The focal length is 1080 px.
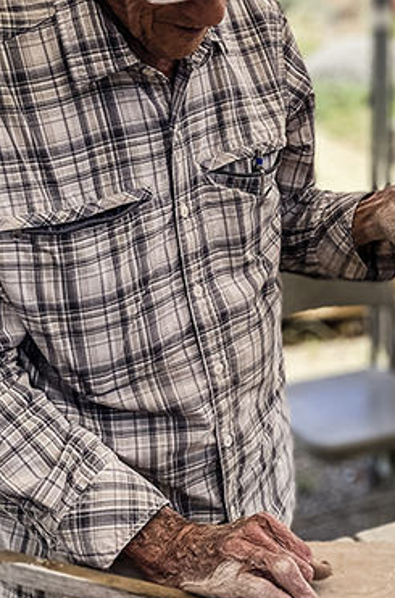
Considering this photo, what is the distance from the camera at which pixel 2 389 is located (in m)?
1.22

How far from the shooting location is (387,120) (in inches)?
130

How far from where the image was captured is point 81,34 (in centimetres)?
125

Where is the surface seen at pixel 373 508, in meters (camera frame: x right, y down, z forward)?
(0.59, 0.69, 3.68)

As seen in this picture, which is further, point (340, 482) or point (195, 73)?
point (340, 482)

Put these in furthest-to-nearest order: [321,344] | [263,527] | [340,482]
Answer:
[321,344], [340,482], [263,527]

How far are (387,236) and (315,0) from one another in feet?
35.8

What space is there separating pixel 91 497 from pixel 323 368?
3616 millimetres

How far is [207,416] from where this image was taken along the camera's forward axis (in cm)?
134

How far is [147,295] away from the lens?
50.6 inches

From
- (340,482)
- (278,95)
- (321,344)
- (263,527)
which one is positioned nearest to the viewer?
(263,527)

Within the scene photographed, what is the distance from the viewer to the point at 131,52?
4.17 ft

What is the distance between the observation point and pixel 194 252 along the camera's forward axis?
131cm

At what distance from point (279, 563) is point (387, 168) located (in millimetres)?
2373

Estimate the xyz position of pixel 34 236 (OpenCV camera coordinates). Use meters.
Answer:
(-0.18, -0.07, 1.24)

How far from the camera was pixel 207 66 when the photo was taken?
4.47 feet

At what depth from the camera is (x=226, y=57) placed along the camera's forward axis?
4.55ft

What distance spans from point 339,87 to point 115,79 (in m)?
7.90

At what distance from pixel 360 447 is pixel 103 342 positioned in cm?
174

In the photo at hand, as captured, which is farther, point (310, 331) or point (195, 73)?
point (310, 331)

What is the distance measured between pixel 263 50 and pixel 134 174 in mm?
288

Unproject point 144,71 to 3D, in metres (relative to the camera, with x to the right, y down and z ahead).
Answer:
(-0.06, -0.27, 1.28)

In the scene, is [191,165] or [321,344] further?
[321,344]
